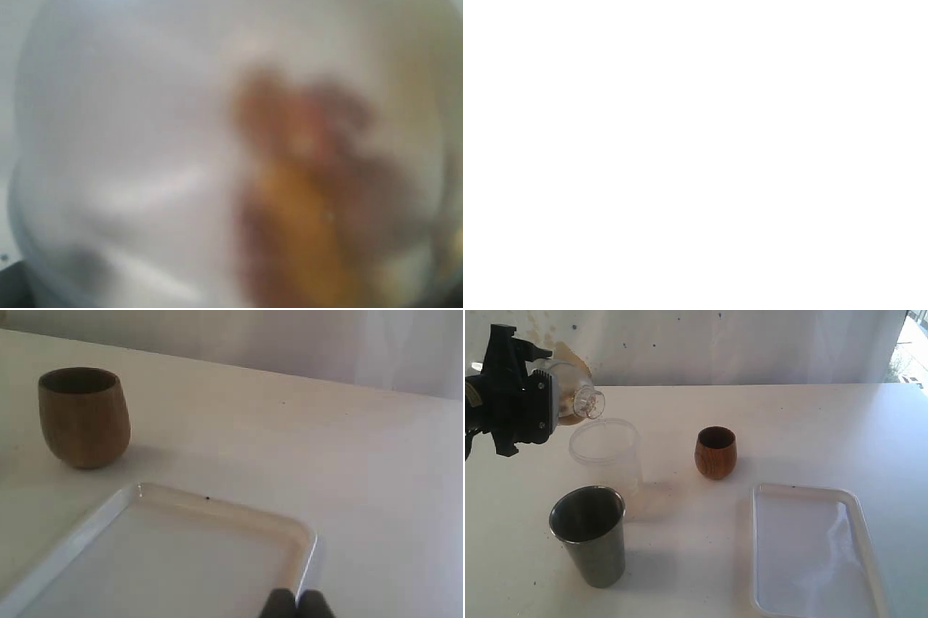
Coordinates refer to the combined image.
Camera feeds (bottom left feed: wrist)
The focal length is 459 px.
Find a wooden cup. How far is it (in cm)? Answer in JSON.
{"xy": [84, 416], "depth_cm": 40.2}
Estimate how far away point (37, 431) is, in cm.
49.3
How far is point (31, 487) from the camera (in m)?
0.41
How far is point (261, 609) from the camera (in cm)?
32.1
